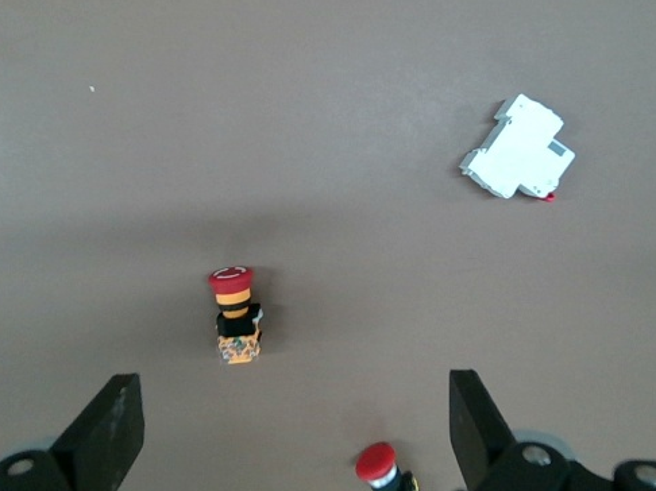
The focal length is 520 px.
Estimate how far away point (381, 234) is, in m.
0.46
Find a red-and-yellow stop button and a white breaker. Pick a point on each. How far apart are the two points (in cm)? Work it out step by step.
Red-and-yellow stop button: pixel (235, 314), depth ≈ 43.9 cm
White breaker: pixel (517, 149), depth ≈ 41.9 cm
Gap in the image plane ≈ 26.8 cm
Depth gap = 43.9 − 41.9 = 2.0 cm
Straight-line distance = √(gap in the image plane² + depth gap²) = √(26.8² + 2.0²) = 26.9 cm
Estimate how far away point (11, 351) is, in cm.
47.2
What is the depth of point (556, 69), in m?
0.45
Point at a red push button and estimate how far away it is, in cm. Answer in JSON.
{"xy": [377, 466], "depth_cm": 44.6}
